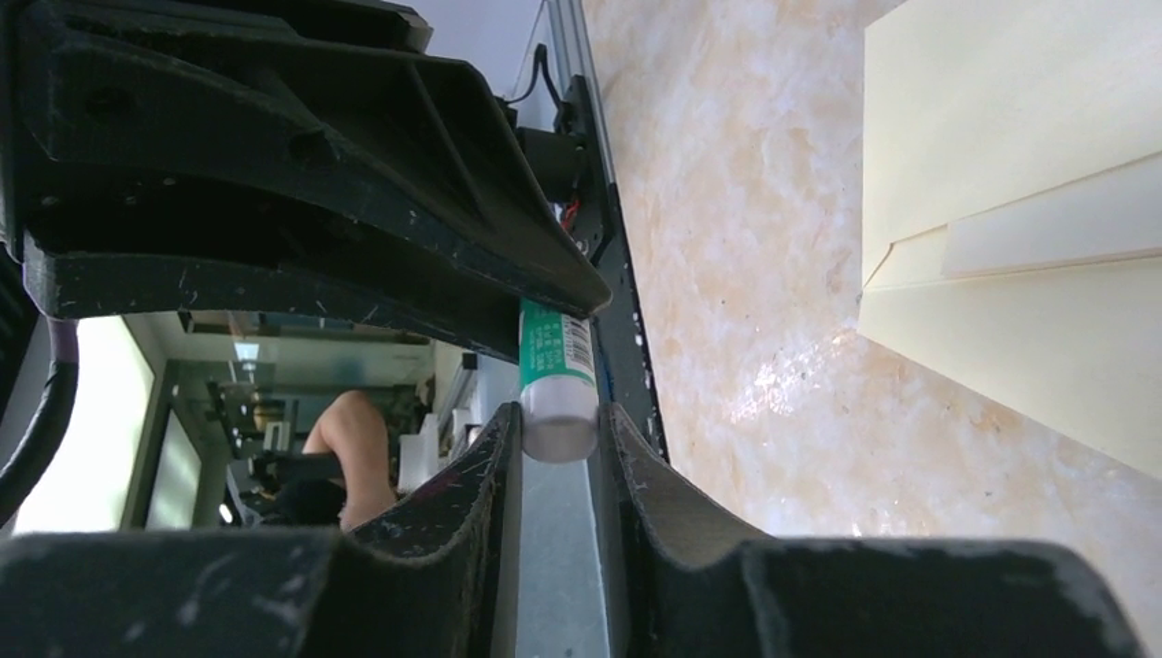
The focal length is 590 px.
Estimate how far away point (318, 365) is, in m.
5.22
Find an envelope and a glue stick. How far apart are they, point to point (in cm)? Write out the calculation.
Envelope: at (1014, 88), depth ≈ 18.8 cm
Glue stick: at (558, 384), depth ≈ 14.0 cm
Gap in the image plane ≈ 17.0 cm
Depth gap = 18.8 − 14.0 = 4.8 cm
Straight-line distance = √(gap in the image plane² + depth gap²) = √(17.0² + 4.8²) = 17.7 cm
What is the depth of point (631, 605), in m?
0.07
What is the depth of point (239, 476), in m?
0.98
